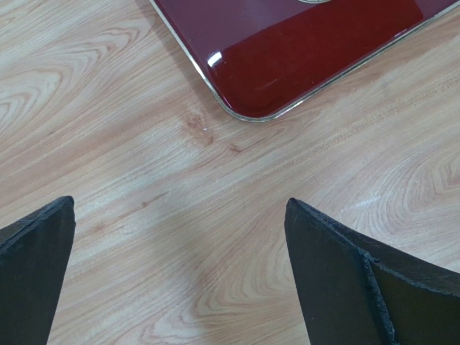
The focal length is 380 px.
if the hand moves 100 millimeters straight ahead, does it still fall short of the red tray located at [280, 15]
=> yep
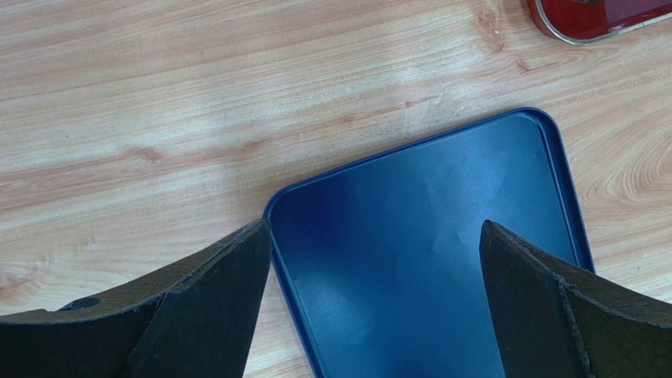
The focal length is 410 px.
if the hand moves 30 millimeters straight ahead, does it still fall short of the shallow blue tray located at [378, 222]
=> yep
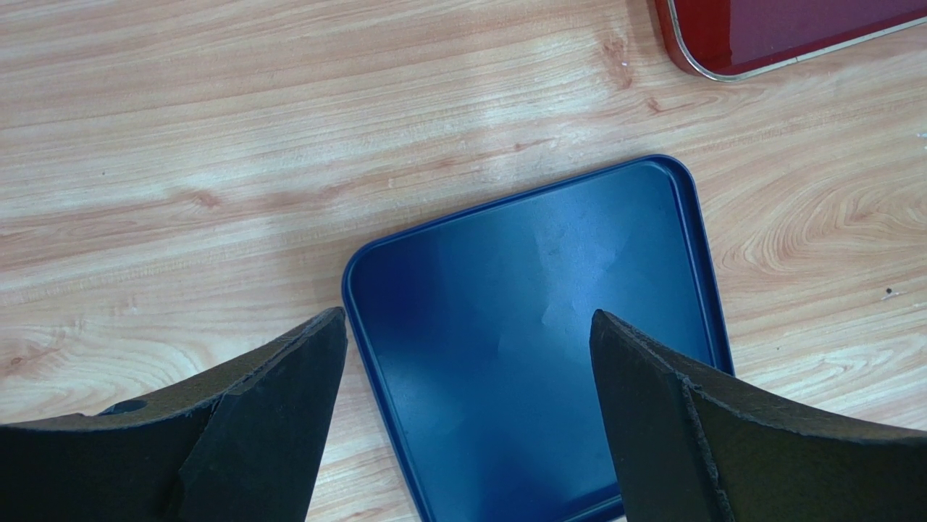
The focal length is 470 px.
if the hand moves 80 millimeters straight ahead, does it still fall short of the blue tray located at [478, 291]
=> nope
